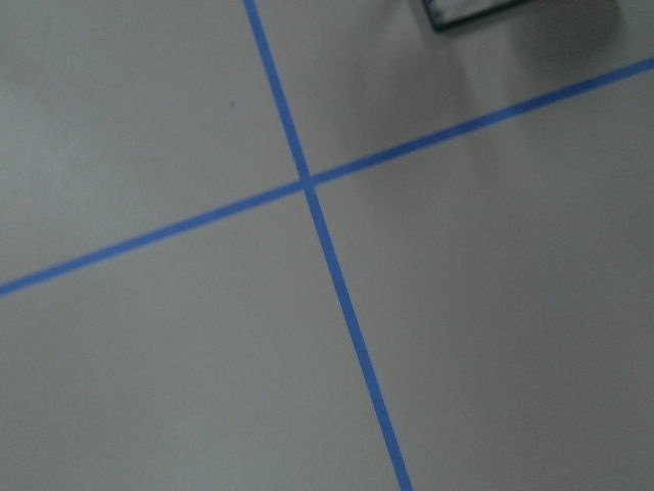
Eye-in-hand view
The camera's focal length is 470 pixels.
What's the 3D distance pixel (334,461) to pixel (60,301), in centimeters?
approximately 29.5 centimetres
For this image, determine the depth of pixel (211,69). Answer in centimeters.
approximately 45.0 centimetres
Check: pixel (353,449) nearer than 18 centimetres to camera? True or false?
false
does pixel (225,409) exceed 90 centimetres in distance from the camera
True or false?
false
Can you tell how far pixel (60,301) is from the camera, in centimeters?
approximately 44.8 centimetres
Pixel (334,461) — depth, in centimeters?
approximately 41.9 centimetres
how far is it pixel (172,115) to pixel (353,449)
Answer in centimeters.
approximately 35.0 centimetres
